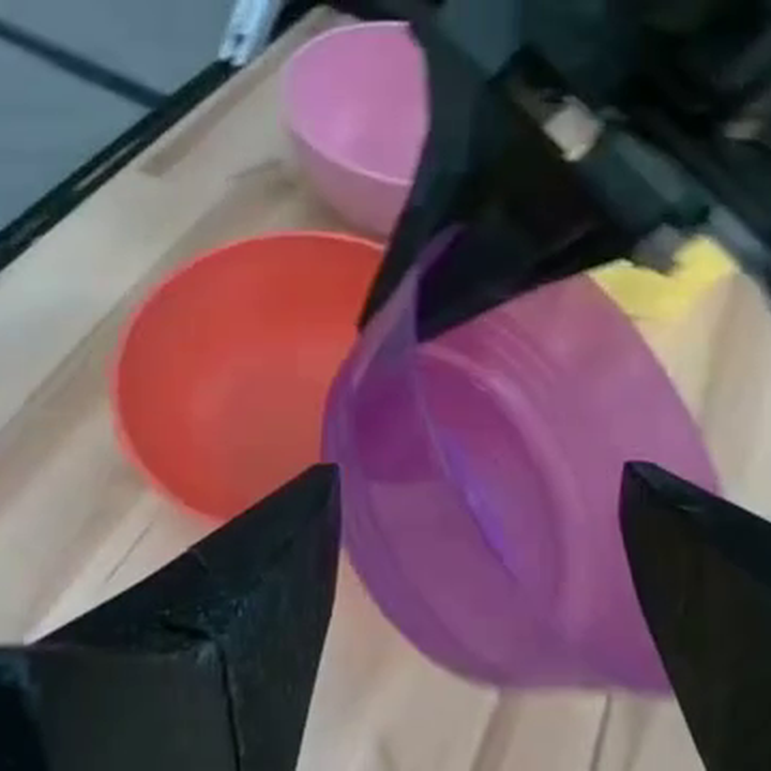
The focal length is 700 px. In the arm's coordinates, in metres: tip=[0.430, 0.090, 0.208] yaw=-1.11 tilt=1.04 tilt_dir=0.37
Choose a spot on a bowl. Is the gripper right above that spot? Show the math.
Bowl: at (523, 493)
Going straight down, the gripper lands at: (378, 766)
Gap right in the image: about 0.027 m
Gap up in the image: about 0.048 m
Image right, in the arm's axes = (cos(yaw), sin(yaw)) = (cos(-1.11), sin(-1.11)) = (0.445, -0.896)
Image up, in the arm's axes = (-sin(yaw), cos(yaw)) = (0.896, 0.445)
Move = gap right * image right + gap up * image up = 0.027 * (0.445, -0.896) + 0.048 * (0.896, 0.445) = (0.055, -0.003) m
New position = tip + move = (0.430, 0.090) + (0.055, -0.003) = (0.485, 0.087) m
Length of the move = sqrt(0.055^2 + (-0.003)^2) = 0.055 m
Lined up (within 0.02 m)? 0.055 >= 0.02, so no
